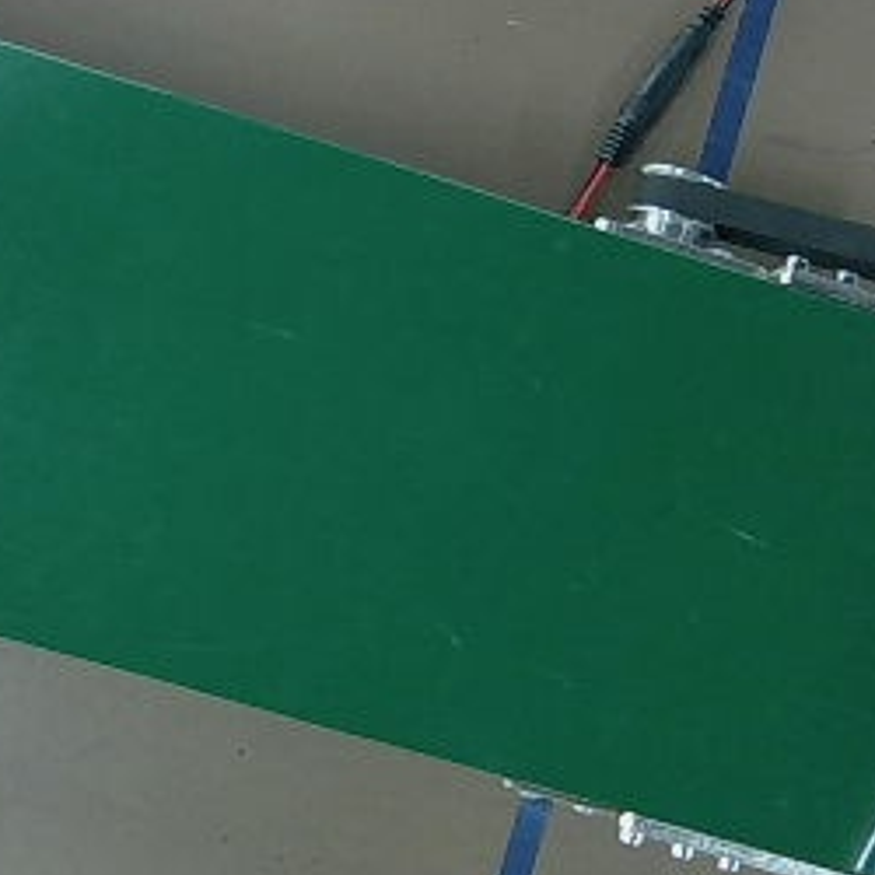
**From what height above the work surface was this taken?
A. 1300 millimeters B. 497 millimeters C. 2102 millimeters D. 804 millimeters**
B.

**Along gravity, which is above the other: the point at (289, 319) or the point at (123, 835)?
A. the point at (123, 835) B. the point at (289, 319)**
B.

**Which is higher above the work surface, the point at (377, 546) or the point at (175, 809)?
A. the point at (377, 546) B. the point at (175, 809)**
A.

